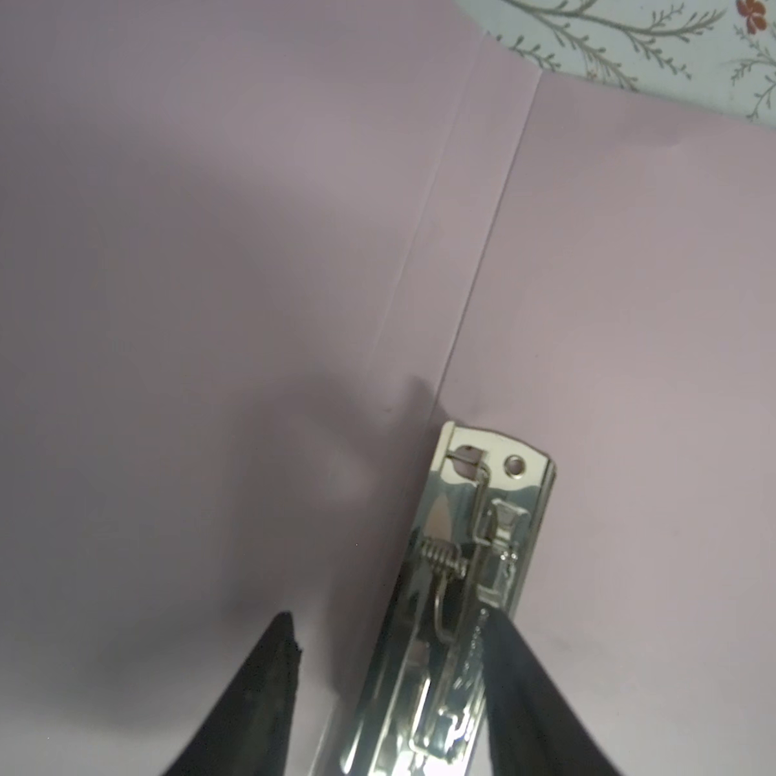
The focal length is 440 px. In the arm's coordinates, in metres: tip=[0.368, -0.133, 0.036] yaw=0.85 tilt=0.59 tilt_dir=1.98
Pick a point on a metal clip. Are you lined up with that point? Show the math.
Metal clip: at (488, 483)
Where the gripper would land: (362, 602)
Offset right in the image ≈ 0.032 m
Offset up in the image ≈ 0.028 m
Image right, in the arm's axes = (cos(yaw), sin(yaw)) = (cos(0.85), sin(0.85)) = (0.660, 0.751)
Image up, in the arm's axes = (-sin(yaw), cos(yaw)) = (-0.751, 0.660)
Move = offset right × image right + offset up × image up = 0.032 × (0.660, 0.751) + 0.028 × (-0.751, 0.660) = (0.000, 0.043) m
Goal = tip + move = (0.368, -0.133) + (0.000, 0.043) = (0.368, -0.090) m
Distance to move = √(0.000² + 0.043²) = 0.043 m
Lined up (within 0.02 m)? 0.043 ≥ 0.02, so no
